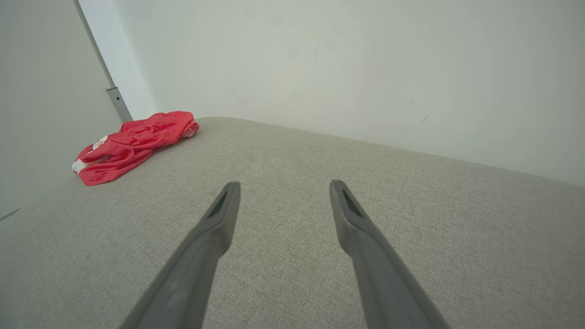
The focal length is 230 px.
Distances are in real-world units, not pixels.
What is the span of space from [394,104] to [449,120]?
4.62 inches

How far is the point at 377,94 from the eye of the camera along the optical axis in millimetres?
515

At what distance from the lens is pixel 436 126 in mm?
484

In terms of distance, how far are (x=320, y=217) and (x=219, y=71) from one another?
26.64 inches

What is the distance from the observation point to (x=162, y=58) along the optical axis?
837 millimetres

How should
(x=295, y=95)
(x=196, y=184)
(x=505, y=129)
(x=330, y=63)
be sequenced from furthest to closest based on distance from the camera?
(x=295, y=95) > (x=330, y=63) > (x=505, y=129) > (x=196, y=184)

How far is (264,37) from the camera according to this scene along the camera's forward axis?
58.4 cm

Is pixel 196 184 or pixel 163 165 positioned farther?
pixel 163 165

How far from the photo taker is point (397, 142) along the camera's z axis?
0.544m

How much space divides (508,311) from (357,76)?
1.629ft

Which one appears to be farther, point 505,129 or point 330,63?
point 330,63

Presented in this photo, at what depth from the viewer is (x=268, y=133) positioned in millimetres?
460

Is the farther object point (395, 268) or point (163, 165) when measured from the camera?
point (163, 165)

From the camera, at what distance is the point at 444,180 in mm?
287

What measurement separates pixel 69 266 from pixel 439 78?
0.655m

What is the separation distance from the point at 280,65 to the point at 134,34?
27.53 inches

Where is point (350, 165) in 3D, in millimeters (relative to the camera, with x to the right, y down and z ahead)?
(84, -25, 329)

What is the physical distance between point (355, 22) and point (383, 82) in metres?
0.138

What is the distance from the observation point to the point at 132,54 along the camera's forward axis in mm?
923

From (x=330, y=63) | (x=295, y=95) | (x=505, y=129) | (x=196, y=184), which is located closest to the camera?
(x=196, y=184)

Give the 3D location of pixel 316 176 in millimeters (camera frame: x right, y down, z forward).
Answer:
(32, -8, 310)

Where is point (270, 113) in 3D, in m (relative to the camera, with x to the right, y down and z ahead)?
(-0.071, -0.215, 0.699)

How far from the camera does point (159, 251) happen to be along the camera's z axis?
238mm
